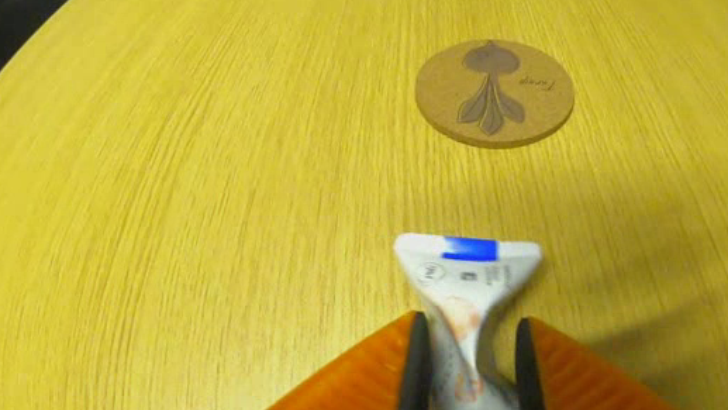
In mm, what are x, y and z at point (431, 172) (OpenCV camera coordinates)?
(30, -16, 202)

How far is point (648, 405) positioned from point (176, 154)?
24.3cm

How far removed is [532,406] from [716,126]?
0.646ft

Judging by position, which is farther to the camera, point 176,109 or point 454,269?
point 176,109

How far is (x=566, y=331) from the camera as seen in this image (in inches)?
5.85

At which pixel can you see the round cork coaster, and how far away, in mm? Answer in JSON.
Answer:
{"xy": [496, 92], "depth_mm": 220}

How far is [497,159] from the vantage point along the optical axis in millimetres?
200

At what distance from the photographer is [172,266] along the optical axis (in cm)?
19.6

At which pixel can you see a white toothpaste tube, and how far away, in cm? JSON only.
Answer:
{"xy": [468, 281], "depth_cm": 15.2}

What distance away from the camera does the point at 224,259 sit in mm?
194

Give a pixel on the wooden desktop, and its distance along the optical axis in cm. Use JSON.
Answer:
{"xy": [169, 164], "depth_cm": 23.2}

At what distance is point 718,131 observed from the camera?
0.588ft

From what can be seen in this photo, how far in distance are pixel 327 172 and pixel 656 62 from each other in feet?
0.674

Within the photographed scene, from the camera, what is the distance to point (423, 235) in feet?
0.547

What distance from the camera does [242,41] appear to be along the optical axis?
290 millimetres

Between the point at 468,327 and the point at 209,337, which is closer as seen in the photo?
the point at 468,327

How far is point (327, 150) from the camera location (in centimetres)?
22.0

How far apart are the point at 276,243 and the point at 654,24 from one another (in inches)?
11.11

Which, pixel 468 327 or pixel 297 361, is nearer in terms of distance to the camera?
pixel 468 327

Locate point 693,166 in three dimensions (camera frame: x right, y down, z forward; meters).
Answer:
(0.155, -0.016, 0.172)
